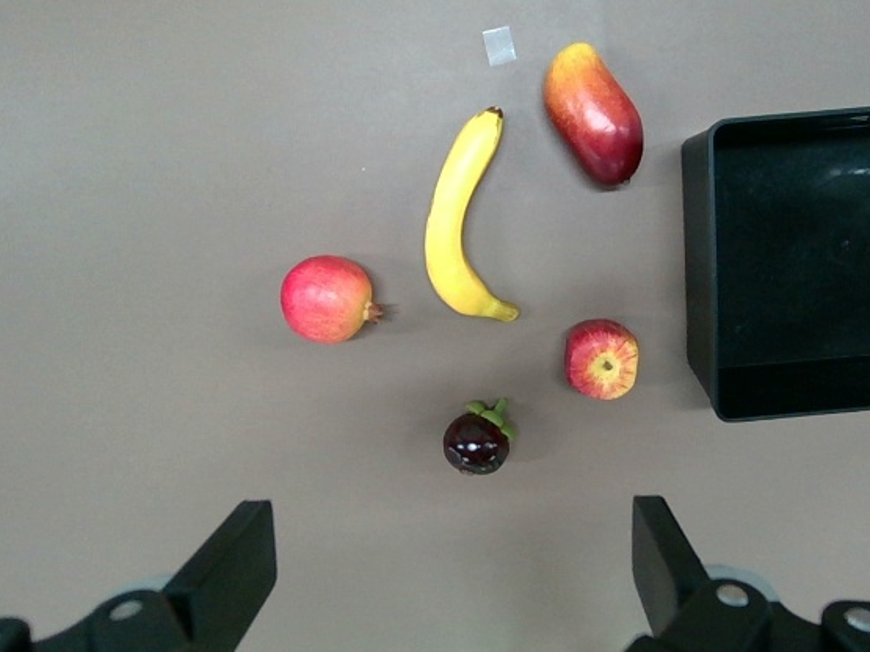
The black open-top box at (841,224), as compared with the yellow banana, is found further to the right in the image.
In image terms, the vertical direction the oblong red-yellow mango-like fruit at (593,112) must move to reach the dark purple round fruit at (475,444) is down.
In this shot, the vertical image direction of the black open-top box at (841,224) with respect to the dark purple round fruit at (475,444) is up.
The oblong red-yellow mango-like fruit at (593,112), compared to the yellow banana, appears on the right side in the image.
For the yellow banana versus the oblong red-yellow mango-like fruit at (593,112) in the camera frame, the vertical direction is down.
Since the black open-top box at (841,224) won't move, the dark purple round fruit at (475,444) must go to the right in the image to meet it.
